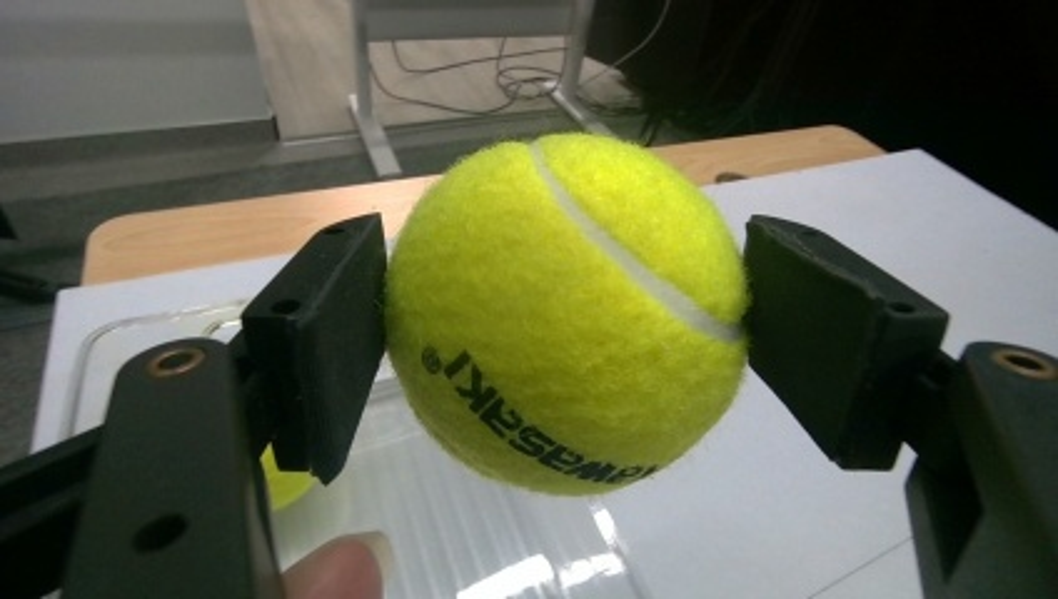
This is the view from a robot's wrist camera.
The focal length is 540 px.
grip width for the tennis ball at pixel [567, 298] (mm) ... 66
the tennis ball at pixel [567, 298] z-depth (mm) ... 83
